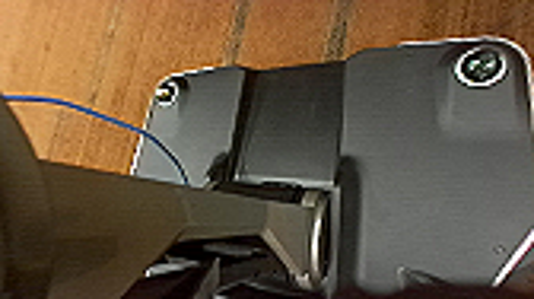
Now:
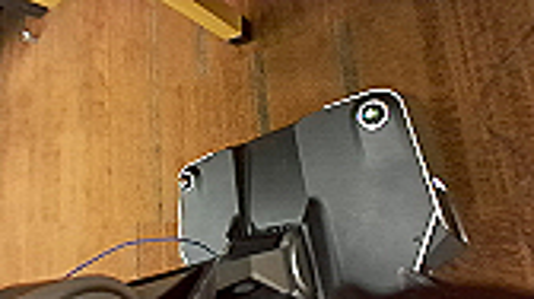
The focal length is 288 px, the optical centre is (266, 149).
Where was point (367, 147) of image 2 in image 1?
[455, 109]
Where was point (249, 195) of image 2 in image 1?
[249, 135]
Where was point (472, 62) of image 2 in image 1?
out of view
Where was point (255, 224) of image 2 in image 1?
[248, 173]
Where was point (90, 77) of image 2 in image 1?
out of view
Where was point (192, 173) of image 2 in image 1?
[177, 85]
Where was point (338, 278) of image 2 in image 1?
[363, 274]
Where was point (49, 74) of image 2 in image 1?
out of view
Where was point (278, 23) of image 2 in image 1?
out of view
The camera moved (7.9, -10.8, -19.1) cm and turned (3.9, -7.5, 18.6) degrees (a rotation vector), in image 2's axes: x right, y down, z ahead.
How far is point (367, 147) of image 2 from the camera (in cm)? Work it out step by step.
Same point in image 1: (455, 109)
Lens distortion: small
Corrected for the turn = (455, 109) rotated by (-3.9, 7.5, -18.6) degrees = (488, 56)
Parallax in x = 488 - 367 = 121 px
Pixels from centre = 488 - 266 = 222 px
Depth = (focal length * move right - pixels from centre * move ahead) / parallax = (288 * 7.9 - 222 * (-19.1)) / 121 = (2275.2 - (-4240.2)) / 121 = 6515.4 / 121 = 53.8 cm
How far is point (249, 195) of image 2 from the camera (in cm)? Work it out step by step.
Same point in image 1: (249, 135)
Lens distortion: small
Corrected for the turn = (249, 135) rotated by (-3.9, 7.5, -18.6) degrees = (286, 154)
Parallax in y = 154 - 195 = -41 px
Pixels from centre = 154 - 149 = 5 px
Depth = (focal length * move down - pixels from centre * move ahead) / parallax = (288 * (-10.8) - 5 * (-19.1)) / (-41) = (-3110.4 - (-95.5)) / (-41) = -3014.9 / (-41) = 73.5 cm
